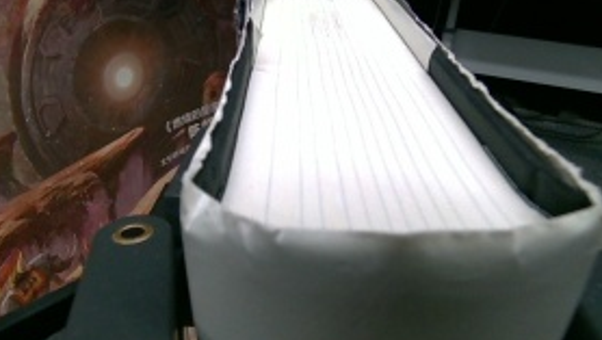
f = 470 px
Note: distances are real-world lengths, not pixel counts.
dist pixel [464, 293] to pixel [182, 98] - 21 centimeters.
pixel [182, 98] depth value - 23 centimeters.
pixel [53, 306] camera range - 7 centimeters.
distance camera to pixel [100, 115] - 20 centimeters.
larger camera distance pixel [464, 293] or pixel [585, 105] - Pixel [585, 105].
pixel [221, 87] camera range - 25 centimeters.
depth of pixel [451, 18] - 153 centimeters.
